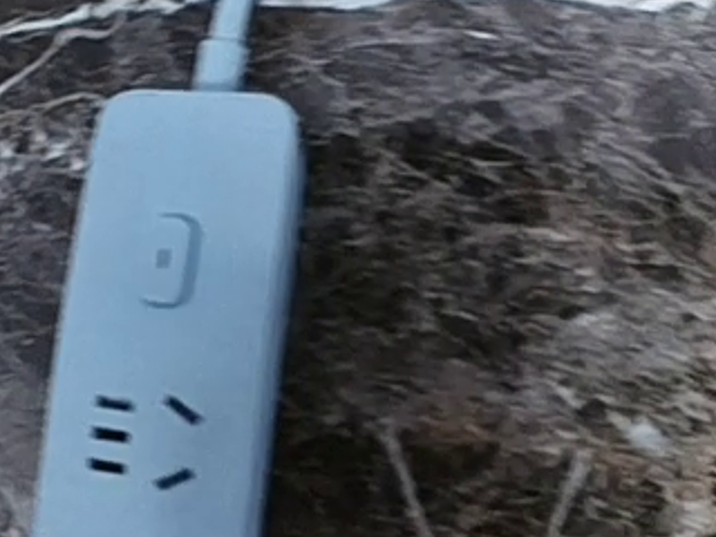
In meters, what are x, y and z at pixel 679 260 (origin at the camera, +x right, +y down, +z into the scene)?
(0.077, -0.002, 0.173)

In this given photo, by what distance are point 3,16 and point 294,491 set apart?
0.154 meters

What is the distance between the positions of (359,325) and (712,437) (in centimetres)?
8.8

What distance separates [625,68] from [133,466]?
0.150 m

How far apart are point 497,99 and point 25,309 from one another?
0.128 metres

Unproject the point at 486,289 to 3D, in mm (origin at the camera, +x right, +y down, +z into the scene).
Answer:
(29, 5, 174)

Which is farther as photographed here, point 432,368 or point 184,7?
point 184,7

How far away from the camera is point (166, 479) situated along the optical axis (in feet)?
0.463

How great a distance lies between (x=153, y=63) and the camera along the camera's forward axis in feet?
0.625

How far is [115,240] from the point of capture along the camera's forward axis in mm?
152

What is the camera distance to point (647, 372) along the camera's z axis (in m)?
0.168

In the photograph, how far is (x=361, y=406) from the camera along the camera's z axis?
0.557 ft

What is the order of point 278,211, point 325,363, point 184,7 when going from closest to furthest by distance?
point 278,211 → point 325,363 → point 184,7

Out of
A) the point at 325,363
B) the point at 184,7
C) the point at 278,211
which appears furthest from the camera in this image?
the point at 184,7

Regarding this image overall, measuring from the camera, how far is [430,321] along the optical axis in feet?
0.568

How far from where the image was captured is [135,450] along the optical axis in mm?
142

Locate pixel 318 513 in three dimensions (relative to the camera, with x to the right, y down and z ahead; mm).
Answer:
(-8, 54, 165)

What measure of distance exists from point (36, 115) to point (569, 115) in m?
0.137

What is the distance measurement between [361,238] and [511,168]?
4.0 cm

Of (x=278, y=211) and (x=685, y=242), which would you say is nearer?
(x=278, y=211)

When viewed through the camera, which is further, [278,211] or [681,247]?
[681,247]

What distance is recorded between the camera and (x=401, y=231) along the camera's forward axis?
0.584ft

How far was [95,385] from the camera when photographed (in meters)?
0.146
